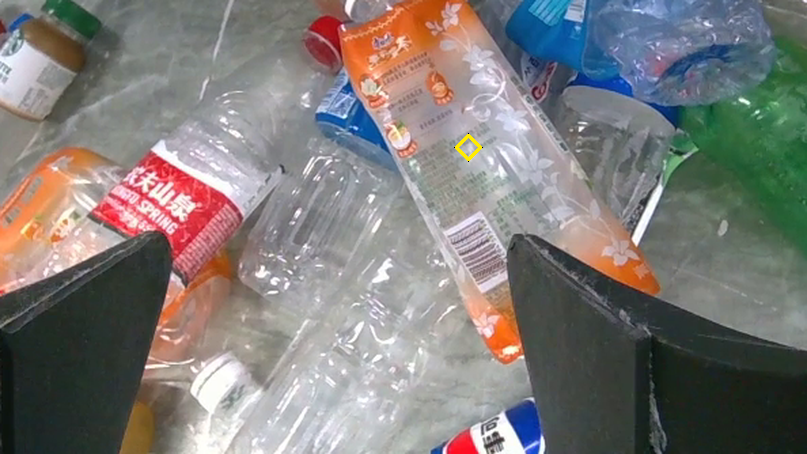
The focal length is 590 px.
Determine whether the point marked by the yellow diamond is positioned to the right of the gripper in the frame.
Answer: Yep.
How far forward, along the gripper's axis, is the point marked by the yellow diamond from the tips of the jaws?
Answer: Approx. 3.8 in.
